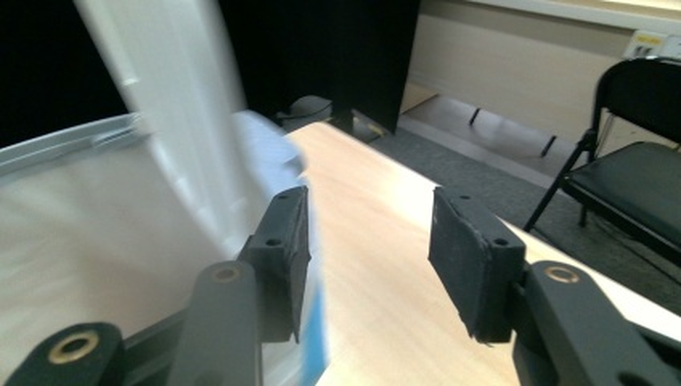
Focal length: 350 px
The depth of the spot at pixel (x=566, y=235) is 130.1 centimeters.
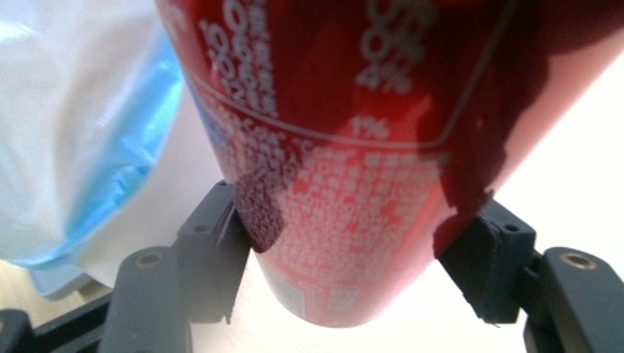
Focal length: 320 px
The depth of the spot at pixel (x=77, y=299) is 25.1 centimeters.
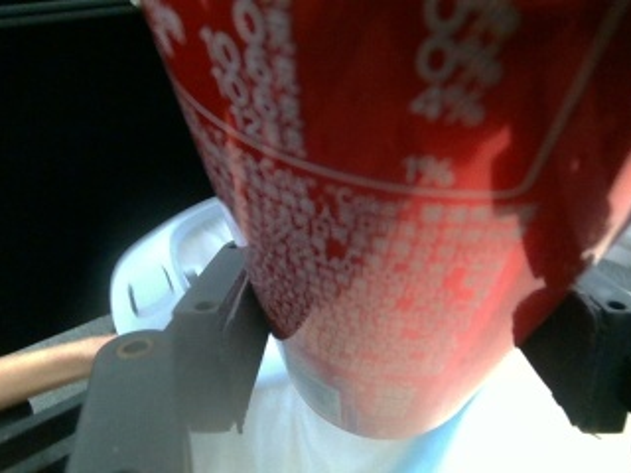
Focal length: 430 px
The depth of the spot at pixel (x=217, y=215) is 33.3 centimeters.
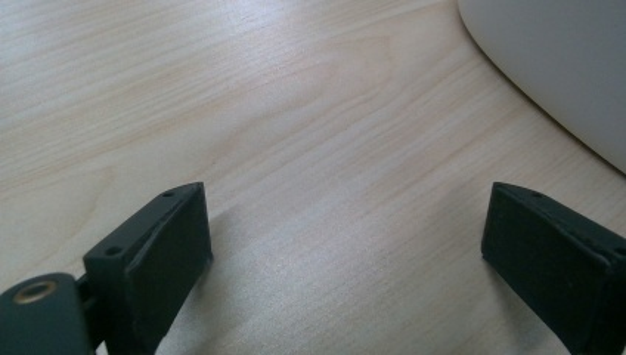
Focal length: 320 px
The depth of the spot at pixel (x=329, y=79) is 13.8 centimeters.
